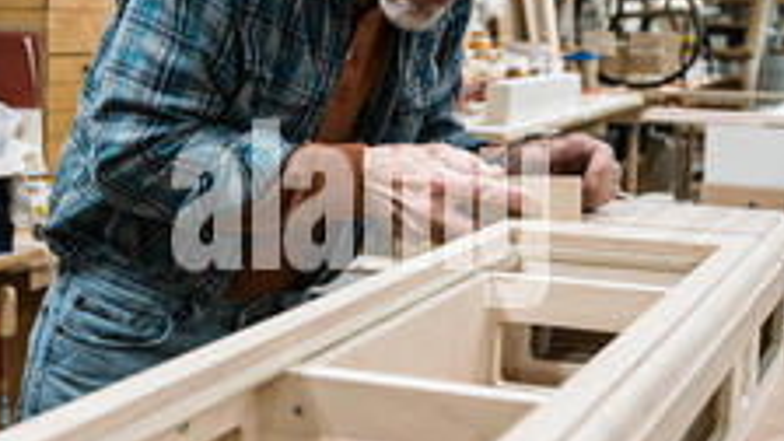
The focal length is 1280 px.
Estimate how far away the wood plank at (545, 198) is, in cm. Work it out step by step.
Opposite edges: (520, 197), (582, 197)
True size ~ 9.4 cm
Apparent size = 582 - 520 = 62 px
Depth = focal length * true size / apparent size = 1280 * 9.4 / 62 = 194.1 cm
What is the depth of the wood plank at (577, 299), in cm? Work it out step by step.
Opposite edges: (487, 284), (660, 298)
True size ~ 22.6 cm
Apparent size = sqrt((660 - 487)**2 + (298 - 284)**2) = 174 px
Depth = focal length * true size / apparent size = 1280 * 22.6 / 174 = 166.3 cm
